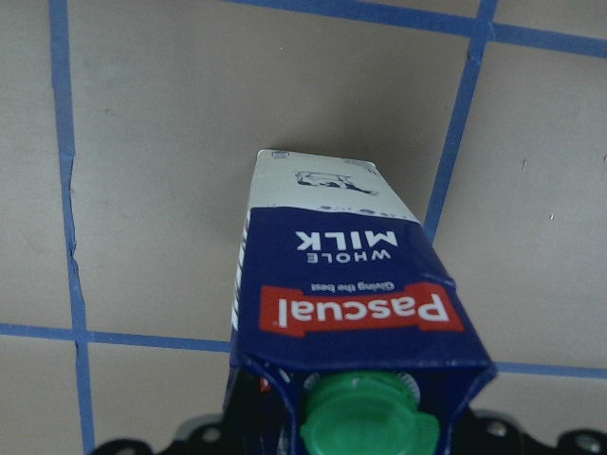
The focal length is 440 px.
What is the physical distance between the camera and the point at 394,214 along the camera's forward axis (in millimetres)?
181

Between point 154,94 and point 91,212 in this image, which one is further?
point 91,212

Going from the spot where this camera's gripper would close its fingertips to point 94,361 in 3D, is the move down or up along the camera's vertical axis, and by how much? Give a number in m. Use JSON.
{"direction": "down", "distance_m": 0.045}

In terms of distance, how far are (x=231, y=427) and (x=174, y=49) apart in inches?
8.44

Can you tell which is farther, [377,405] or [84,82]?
[84,82]

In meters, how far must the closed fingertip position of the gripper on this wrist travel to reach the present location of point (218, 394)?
0.224

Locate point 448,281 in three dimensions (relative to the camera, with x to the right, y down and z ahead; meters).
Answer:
(0.046, 0.017, 0.144)

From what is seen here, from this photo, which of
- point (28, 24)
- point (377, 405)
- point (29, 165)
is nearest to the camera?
point (377, 405)

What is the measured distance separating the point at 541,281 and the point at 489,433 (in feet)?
0.833

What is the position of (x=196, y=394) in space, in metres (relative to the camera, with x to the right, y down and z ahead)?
(-0.087, 0.134, 0.353)

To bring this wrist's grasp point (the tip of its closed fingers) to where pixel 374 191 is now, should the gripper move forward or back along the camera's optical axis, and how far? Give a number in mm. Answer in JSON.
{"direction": "forward", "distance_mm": 48}

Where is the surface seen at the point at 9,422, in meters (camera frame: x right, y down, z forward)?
(-0.241, 0.159, 0.357)

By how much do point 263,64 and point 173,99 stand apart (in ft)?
0.189

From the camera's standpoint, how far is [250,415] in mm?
125

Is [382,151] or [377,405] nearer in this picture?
[377,405]

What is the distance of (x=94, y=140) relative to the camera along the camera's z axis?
271mm

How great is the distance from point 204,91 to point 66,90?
0.080 m

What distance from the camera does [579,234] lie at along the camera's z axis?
1.019ft

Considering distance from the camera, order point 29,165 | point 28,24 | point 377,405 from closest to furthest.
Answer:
point 377,405
point 28,24
point 29,165

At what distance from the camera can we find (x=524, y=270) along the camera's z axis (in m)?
0.320

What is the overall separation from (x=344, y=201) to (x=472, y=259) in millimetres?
167

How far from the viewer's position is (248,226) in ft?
0.554

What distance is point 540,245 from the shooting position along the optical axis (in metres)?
0.313

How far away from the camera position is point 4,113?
262mm

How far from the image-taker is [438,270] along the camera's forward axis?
14.8cm

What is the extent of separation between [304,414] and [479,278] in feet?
0.797

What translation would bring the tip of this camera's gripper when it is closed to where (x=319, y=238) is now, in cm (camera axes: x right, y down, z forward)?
(-0.7, -5.4, 0.2)
